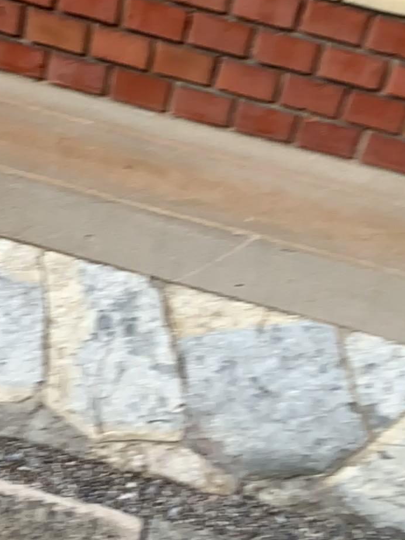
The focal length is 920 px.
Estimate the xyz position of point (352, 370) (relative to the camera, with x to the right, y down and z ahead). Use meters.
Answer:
(0.31, 0.21, 1.93)

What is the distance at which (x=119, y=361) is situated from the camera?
1975mm

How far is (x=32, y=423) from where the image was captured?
82.1 inches

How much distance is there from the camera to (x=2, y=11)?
1.69 meters

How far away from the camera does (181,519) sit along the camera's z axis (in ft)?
6.81

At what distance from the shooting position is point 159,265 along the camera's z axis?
1834 millimetres

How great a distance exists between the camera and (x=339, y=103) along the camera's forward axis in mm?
1733

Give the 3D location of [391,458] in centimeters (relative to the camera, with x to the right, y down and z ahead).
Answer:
(41, 41, 205)

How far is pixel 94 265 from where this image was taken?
6.07ft

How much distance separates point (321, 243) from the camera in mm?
1805

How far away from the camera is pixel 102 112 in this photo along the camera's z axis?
1.78 m

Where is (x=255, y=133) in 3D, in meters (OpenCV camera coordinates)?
(0.10, -0.26, 1.78)
